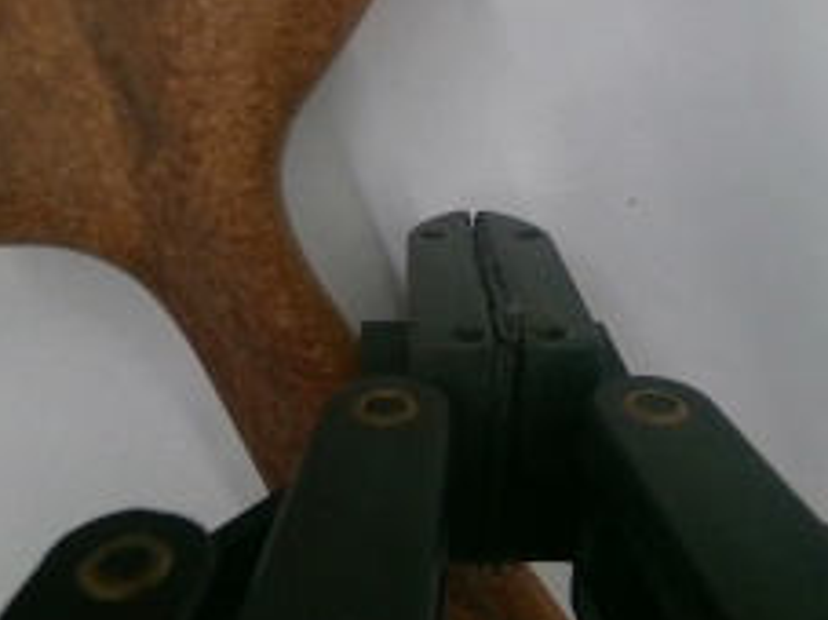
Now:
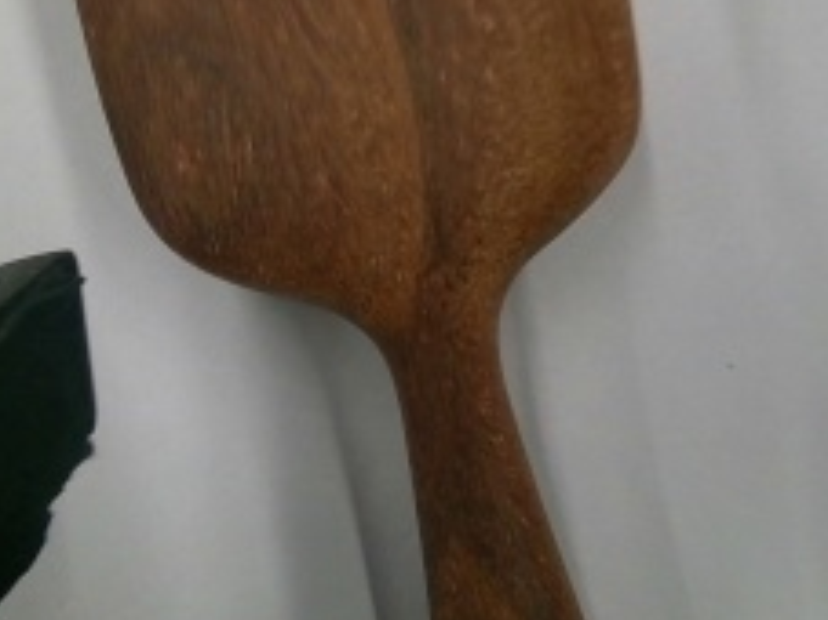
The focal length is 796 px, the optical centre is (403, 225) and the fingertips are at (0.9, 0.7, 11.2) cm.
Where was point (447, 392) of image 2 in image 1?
[227, 310]
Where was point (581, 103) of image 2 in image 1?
out of view
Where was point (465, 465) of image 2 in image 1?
[280, 394]
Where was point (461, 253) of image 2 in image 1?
[178, 128]
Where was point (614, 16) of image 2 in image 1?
out of view
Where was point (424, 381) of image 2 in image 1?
[193, 304]
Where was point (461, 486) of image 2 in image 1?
[284, 422]
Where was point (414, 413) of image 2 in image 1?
[200, 346]
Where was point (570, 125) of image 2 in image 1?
out of view
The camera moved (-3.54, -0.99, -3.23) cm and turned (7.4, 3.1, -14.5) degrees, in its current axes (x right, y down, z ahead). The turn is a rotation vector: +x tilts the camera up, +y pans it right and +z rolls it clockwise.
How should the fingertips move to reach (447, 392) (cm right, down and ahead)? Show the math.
Match in image 1: (227, 310)
Lens distortion: small
With the camera's turn undone = (227, 310) rotated by (-7.4, -3.1, 14.5) degrees = (148, 362)
Shift in x = 148 − 447 = -299 px
Pixels from centre = 148 − 403 = -255 px
Depth = (focal length × move right − pixels from centre × move ahead) / shift = (796 × (-3.54) − (-255) × (-3.23)) / (-299) = (-2817.84 − 823.65) / (-299) = -3641.49 / (-299) = 12.2 cm
Right of the camera = (x − centre x) × depth / focal length = (447 − 403) × 12.2 / 796 = 0.7 cm
Down from the camera = (y − centre y) × depth / focal length = (392 − 225) × 12.2 / 796 = 2.6 cm
Offset = (right, down, depth) − fingertips = (0.7, 2.6, 12.2) − (0.9, 0.7, 11.2) = (-0.2, 1.9, 1.0) cm
Between the fingers? no
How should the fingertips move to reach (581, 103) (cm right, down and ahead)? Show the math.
Match in image 1: out of view, so can't triangulate
Depth ≈ 11.8 cm
Right of the camera = (x − centre x) × depth / focal length = (581 − 403) × 11.8 / 796 = 2.6 cm
Down from the camera = (y − centre y) × depth / focal length = (103 − 225) × 11.8 / 796 = -1.8 cm
Offset = (right, down, depth) − fingertips = (2.6, -1.8, 11.8) − (0.9, 0.7, 11.2) = (1.7, -2.5, 0.6) cm
Between the fingers? no
